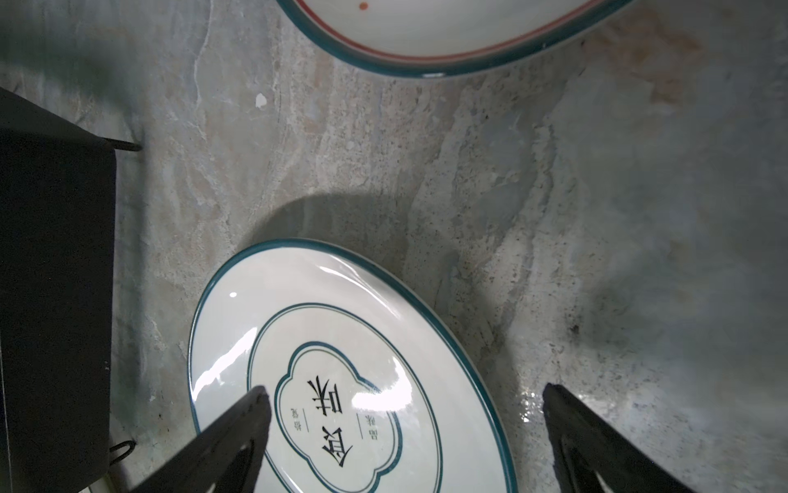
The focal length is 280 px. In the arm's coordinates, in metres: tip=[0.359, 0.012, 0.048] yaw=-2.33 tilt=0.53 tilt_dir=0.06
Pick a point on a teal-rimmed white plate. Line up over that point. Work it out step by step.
Teal-rimmed white plate: pixel (310, 324)
Going straight down, the gripper lands at: (427, 360)
Error right in the image ≈ -0.075 m
Error up in the image ≈ -0.001 m
Image right, in the arm's axes = (cos(yaw), sin(yaw)) = (cos(-2.33), sin(-2.33)) = (-0.688, -0.725)
Image up, in the arm's axes = (-sin(yaw), cos(yaw)) = (0.725, -0.688)
Move = error right × image right + error up × image up = -0.075 × (-0.688, -0.725) + (-0.001) × (0.725, -0.688) = (0.051, 0.055) m
New position = tip + move = (0.359, 0.012) + (0.051, 0.055) = (0.410, 0.067) m
Distance to move = √(0.051² + 0.055²) = 0.075 m
Lined up before moving (within 0.02 m)? 0.075 ≥ 0.02, so no
